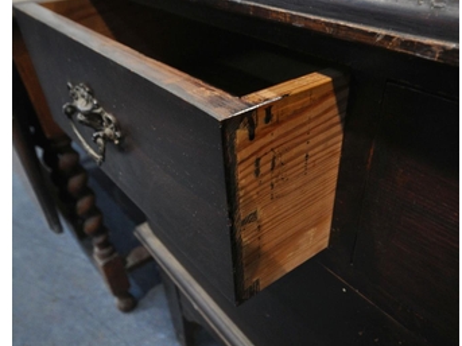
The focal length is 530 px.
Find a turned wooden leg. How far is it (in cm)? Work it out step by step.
Position in the image: (86, 217)
Edges: (51, 139), (129, 310)
Size in pixels = sqrt((129 - 51)^2 + (310 - 139)^2) = 188 px
True size ≈ 37.0 cm
Depth = focal length * true size / size in pixels = 530 * 37.0 / 188 = 104.3 cm
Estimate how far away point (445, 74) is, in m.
0.301
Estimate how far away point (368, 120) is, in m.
0.359
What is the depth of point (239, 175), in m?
0.329
